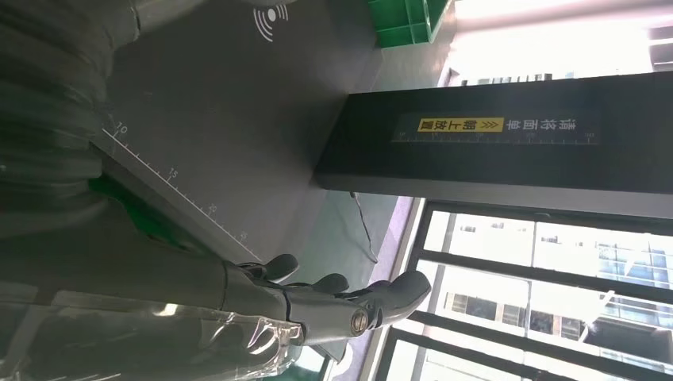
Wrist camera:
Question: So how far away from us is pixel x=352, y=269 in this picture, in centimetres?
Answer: 50.8 centimeters.

